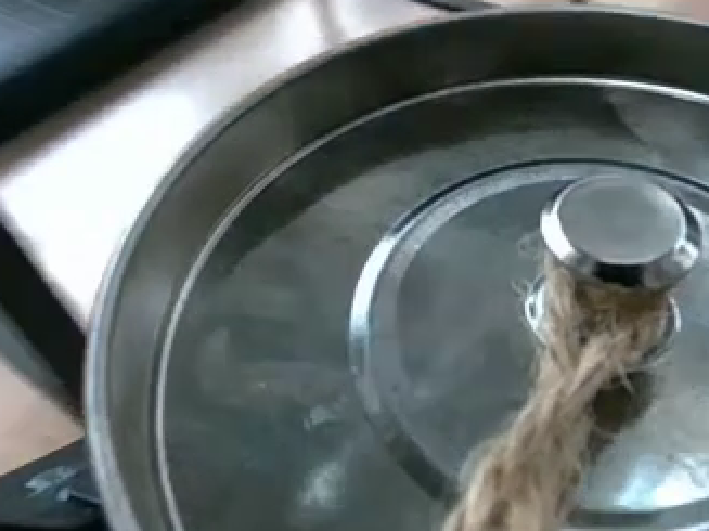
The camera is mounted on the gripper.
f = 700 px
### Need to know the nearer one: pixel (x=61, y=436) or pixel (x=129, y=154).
pixel (x=61, y=436)

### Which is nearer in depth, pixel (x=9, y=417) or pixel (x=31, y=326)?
pixel (x=31, y=326)

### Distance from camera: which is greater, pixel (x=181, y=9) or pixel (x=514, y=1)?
pixel (x=514, y=1)

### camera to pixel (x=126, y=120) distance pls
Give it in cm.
41.8 centimeters

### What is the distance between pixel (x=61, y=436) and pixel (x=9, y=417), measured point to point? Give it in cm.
2.4 centimeters

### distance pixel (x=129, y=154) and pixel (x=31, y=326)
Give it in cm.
19.8 centimeters

